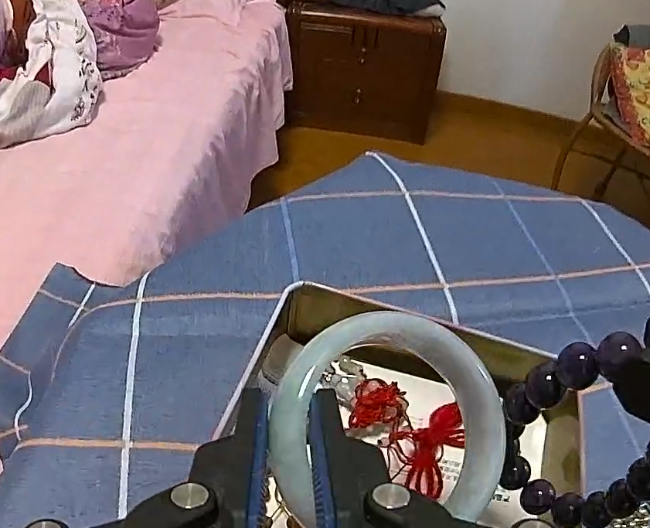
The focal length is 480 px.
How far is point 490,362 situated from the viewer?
0.219 m

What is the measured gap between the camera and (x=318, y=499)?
8.3cm

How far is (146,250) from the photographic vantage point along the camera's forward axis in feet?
1.740

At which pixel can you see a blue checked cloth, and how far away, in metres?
(434, 227), 0.328 metres

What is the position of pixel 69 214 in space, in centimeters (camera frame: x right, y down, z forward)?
(-32.0, -6.5, 53.6)

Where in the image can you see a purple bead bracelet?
(573, 482)

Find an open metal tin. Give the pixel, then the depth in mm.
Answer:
[562,444], 191 mm

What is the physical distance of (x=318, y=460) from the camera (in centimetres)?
9.0

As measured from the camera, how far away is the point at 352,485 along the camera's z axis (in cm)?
8.3

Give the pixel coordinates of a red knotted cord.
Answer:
(433, 444)

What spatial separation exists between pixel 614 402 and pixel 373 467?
230 millimetres

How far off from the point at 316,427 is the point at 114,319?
175 mm

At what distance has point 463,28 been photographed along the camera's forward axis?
5.754 feet

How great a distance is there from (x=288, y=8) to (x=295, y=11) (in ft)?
0.125

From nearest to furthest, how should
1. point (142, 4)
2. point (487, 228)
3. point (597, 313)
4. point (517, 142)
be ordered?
point (597, 313)
point (487, 228)
point (142, 4)
point (517, 142)

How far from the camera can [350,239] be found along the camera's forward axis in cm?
30.7

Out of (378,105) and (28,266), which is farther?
(378,105)

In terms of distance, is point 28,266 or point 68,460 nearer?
point 68,460

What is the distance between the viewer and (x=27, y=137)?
0.659 m

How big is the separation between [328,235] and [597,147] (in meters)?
1.798

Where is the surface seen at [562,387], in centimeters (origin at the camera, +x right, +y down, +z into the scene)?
(7.0, 3.5, 12.4)
